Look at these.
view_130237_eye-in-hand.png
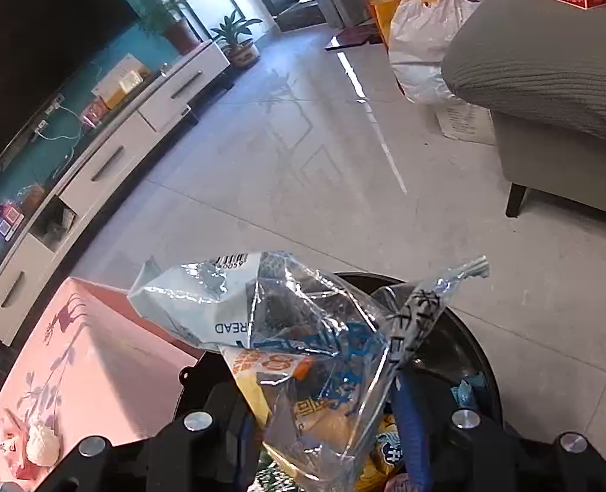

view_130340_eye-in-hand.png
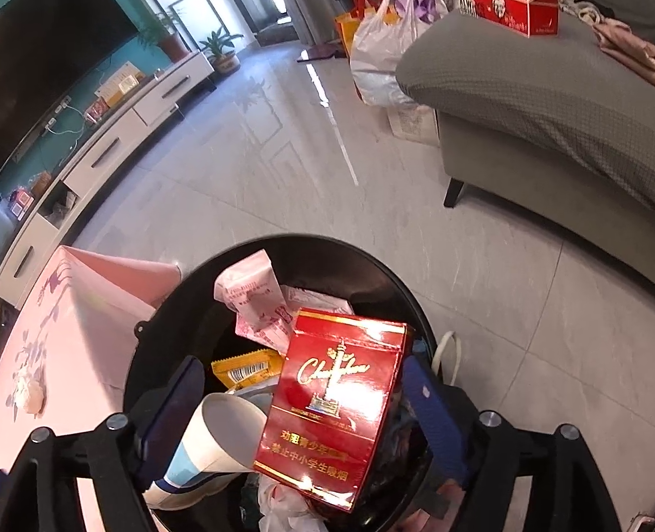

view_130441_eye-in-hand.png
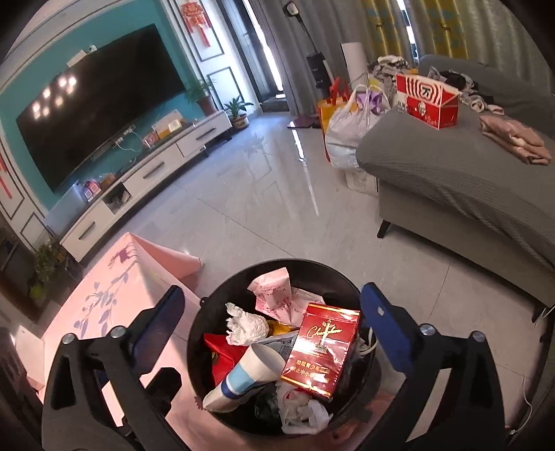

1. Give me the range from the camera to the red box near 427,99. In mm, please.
389 mm
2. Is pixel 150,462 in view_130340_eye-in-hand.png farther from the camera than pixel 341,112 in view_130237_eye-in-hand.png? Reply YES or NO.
NO
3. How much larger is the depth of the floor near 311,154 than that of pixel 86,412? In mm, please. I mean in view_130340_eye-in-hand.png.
770 mm
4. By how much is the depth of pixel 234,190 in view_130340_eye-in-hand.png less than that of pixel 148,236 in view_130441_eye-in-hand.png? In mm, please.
279 mm
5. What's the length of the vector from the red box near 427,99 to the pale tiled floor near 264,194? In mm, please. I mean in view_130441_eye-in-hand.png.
926 mm
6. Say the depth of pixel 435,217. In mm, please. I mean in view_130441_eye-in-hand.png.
464 mm
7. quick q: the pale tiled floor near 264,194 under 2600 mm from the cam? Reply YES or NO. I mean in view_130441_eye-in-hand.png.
YES
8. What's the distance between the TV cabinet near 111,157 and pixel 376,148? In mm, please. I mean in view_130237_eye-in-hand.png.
1378 mm
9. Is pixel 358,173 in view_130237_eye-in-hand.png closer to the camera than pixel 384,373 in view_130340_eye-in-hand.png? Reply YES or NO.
NO
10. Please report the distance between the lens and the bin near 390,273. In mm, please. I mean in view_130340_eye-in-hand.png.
170 mm
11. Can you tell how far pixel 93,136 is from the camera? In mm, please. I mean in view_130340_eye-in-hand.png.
1255 mm
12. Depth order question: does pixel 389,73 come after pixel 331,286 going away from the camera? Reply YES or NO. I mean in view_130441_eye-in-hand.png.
YES
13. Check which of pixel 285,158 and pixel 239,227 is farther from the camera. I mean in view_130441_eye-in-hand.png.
pixel 285,158
